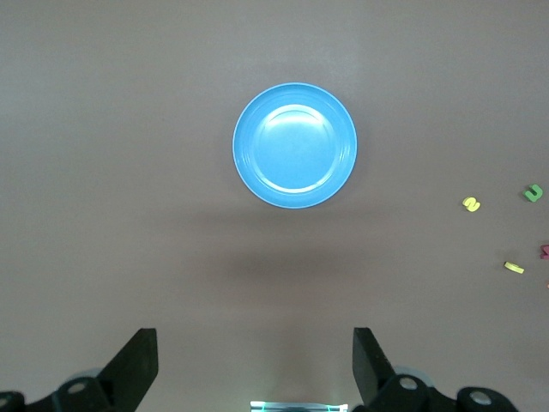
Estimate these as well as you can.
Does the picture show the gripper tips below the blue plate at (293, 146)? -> Yes
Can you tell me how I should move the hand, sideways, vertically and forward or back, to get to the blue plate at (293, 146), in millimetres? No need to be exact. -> Right 37 mm, up 132 mm, forward 394 mm
